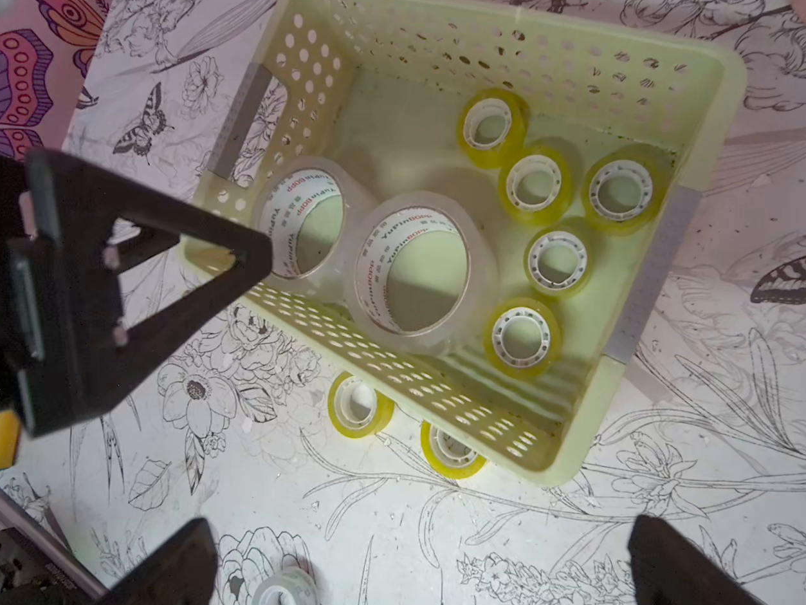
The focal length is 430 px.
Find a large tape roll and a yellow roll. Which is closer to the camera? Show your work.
Large tape roll: pixel (296, 218), depth ≈ 36.7 cm
Yellow roll: pixel (493, 103), depth ≈ 31.4 cm
Depths: 31.4 < 36.7
Answer: yellow roll
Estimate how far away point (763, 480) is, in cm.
23.6
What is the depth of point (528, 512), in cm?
27.7
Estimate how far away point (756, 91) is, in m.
0.27
